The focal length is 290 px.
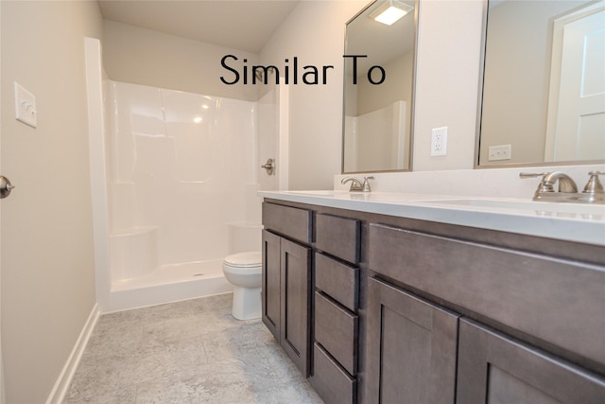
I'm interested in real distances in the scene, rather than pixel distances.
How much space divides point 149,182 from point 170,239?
0.60 m

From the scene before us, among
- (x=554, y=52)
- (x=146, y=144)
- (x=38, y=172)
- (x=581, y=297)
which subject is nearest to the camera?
(x=581, y=297)

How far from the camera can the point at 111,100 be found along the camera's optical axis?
8.39 ft

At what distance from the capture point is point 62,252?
131 centimetres

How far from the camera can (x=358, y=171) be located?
1685mm

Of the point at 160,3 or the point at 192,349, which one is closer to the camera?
the point at 192,349

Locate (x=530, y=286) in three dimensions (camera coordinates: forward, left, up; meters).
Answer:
(0.43, -0.34, -0.13)

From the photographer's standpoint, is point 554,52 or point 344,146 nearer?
point 554,52

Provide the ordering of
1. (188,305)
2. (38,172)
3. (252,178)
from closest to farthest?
(38,172) < (188,305) < (252,178)

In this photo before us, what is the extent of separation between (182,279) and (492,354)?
2.29m

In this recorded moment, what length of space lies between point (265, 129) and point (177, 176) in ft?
3.32

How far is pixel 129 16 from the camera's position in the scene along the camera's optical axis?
2.46 metres

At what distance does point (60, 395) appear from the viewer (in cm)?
119

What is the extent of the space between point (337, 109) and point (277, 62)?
115 centimetres

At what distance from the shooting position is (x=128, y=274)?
2387 mm

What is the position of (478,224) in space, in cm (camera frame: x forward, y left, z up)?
(50, -31, -4)

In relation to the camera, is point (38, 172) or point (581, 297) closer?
point (581, 297)

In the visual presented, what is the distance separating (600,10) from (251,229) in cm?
267

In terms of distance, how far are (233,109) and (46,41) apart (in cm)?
198

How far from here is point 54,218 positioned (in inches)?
47.8

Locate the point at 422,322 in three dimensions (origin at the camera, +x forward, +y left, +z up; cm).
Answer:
(62, -26, -26)

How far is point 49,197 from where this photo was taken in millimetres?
1163

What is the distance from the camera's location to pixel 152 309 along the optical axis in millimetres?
2107
